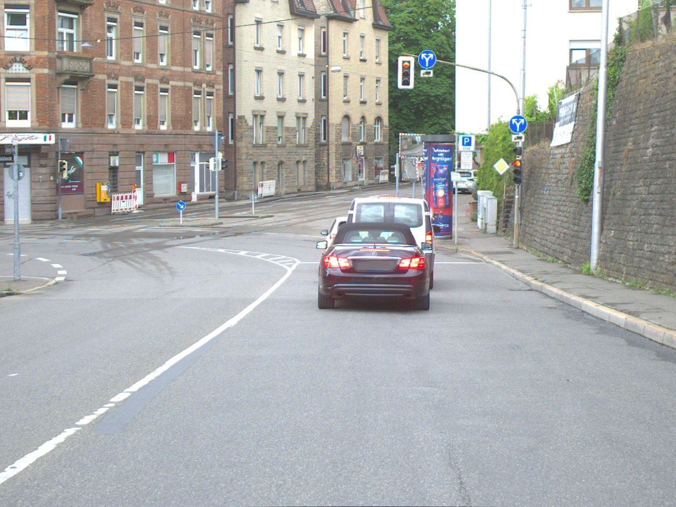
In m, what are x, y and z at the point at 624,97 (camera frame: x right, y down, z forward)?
(6.93, -3.73, 34.85)

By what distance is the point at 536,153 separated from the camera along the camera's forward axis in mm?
47775

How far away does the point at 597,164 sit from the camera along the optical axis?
35902 mm

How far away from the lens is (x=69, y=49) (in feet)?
238

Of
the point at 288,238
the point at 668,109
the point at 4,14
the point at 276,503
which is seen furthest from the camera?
the point at 4,14

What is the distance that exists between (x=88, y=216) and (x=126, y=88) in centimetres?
794

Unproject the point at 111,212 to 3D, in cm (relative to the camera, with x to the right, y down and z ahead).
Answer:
(-1195, -217, 7667)

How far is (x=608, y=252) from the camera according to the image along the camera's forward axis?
3263cm

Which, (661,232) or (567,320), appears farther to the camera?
(661,232)

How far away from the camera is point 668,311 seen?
21574mm

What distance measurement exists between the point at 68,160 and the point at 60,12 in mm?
7322

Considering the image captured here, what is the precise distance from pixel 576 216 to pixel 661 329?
21.4 metres

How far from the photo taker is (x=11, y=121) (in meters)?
70.4

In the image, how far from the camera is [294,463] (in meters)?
8.73

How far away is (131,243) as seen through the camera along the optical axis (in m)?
55.5

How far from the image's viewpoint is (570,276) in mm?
33466

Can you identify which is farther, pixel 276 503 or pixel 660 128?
pixel 660 128

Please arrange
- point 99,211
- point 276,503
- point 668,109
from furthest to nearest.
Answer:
point 99,211, point 668,109, point 276,503

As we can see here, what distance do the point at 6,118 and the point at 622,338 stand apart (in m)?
55.7

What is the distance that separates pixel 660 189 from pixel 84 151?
163ft

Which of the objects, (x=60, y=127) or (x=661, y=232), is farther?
(x=60, y=127)

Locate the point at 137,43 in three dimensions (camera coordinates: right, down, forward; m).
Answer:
(-10.91, -11.36, 78.98)

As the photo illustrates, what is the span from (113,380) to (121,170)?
65.5 meters
